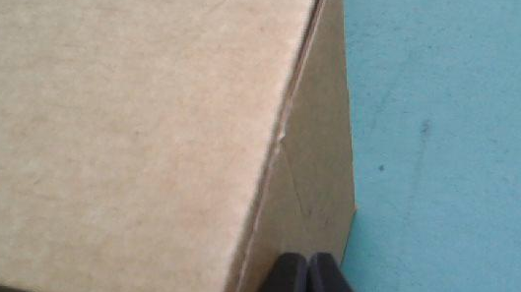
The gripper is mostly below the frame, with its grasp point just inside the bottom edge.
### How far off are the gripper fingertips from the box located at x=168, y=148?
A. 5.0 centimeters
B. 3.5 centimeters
A

